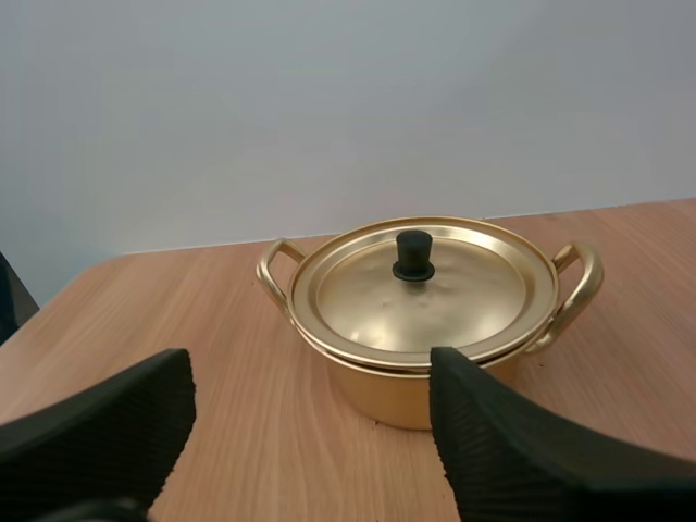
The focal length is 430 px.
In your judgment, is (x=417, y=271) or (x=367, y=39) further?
(x=367, y=39)

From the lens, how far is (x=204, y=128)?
1.438 ft

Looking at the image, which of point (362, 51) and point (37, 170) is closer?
point (362, 51)

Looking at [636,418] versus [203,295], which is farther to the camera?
[203,295]

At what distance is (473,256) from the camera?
0.290 meters

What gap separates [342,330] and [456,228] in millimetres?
133

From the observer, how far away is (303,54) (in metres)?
0.401

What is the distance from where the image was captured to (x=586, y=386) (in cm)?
27.2

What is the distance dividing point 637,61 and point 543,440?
1.547 feet

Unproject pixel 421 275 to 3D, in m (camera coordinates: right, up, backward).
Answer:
(0.041, -0.010, -0.263)

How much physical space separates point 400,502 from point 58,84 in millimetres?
480

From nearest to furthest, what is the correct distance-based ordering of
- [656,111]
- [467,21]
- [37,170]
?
[467,21]
[656,111]
[37,170]

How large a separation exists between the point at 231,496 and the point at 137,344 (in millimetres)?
186

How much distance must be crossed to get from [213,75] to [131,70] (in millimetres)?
80

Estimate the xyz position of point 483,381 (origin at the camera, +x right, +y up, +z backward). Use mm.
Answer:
(27, -26, -91)

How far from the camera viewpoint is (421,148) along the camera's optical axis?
0.449 meters

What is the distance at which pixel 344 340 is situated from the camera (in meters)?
0.235

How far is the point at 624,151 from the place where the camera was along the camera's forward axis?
0.449m

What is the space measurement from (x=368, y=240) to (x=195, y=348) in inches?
6.72

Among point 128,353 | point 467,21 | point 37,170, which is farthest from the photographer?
point 37,170

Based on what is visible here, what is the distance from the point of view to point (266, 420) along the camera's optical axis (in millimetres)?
280

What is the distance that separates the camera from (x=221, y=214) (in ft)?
1.607

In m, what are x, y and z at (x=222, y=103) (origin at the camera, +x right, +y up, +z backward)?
(-0.135, 0.158, -0.425)
